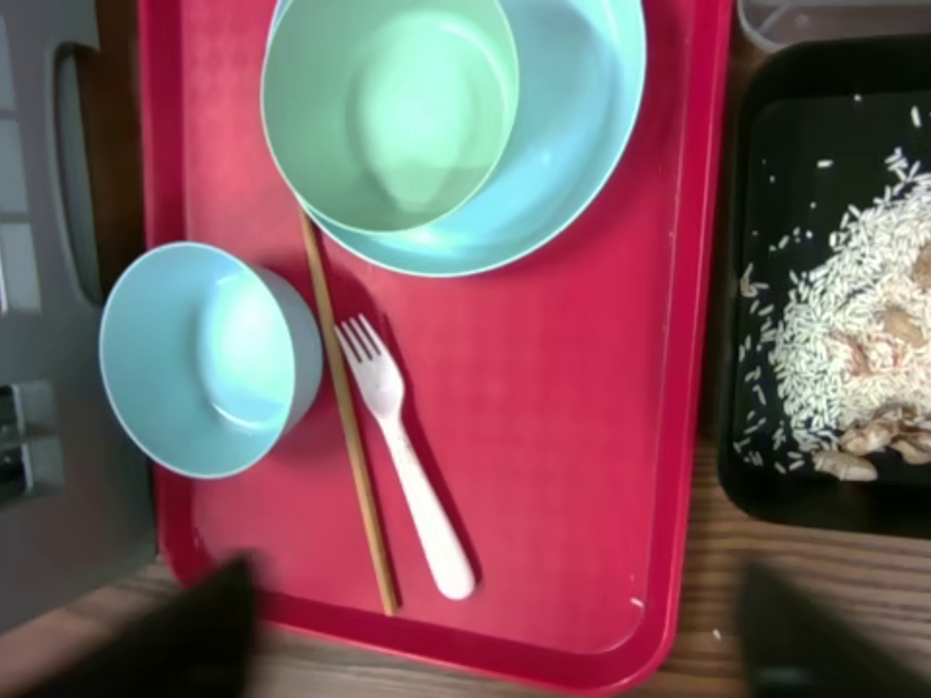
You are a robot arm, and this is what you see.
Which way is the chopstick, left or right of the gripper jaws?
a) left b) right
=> a
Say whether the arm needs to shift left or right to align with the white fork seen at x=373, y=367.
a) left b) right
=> a
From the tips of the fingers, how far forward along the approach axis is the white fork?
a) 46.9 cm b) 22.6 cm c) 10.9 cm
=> b
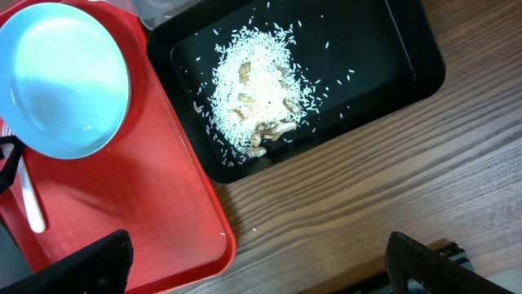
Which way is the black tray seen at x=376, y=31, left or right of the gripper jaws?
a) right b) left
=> a
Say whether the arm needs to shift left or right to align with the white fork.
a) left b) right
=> a
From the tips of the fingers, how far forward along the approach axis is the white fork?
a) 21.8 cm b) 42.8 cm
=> a
